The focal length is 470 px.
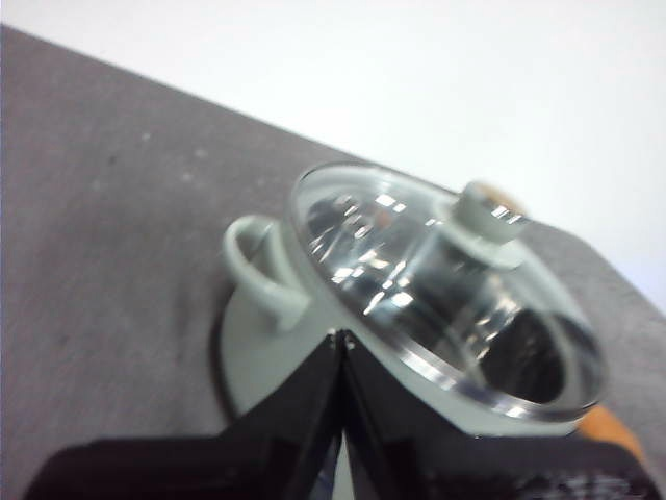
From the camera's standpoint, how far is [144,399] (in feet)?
0.962

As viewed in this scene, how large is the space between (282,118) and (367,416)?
0.776 metres

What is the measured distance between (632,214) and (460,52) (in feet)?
2.197

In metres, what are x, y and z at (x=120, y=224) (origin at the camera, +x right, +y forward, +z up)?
(-0.193, 0.414, 0.023)

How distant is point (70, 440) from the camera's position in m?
0.256

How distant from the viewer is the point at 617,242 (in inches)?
48.15

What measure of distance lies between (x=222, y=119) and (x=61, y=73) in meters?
0.209

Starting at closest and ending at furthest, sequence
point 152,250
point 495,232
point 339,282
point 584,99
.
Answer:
point 339,282 → point 495,232 → point 152,250 → point 584,99

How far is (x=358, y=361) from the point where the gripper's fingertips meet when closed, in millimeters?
25

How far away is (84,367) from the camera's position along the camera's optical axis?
0.959 ft

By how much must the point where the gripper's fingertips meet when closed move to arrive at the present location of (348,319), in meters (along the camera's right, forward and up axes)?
(0.004, 0.099, -0.007)

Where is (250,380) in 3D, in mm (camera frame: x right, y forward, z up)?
(-54, 283, -78)

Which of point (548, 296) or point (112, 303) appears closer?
point (112, 303)

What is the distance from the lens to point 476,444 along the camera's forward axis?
0.183ft

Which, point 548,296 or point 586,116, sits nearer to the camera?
point 548,296

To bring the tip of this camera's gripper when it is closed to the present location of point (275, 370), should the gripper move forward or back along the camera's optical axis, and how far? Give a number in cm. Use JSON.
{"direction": "forward", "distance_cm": 13.5}

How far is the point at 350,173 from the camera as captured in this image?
1.212ft

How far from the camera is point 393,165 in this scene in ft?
3.029

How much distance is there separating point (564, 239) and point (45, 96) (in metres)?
0.983

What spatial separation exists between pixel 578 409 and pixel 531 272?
0.148m

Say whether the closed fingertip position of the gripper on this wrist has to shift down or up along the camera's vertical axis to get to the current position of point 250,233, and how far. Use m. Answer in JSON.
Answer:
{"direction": "up", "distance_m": 0.037}

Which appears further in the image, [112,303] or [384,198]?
[384,198]

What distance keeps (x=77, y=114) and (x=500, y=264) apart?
0.493 metres

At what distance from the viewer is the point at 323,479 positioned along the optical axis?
3.85 inches

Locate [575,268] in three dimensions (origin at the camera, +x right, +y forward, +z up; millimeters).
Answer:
(453, 916, -34)

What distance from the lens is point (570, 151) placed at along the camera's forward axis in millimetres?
999

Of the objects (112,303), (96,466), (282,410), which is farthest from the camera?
(112,303)
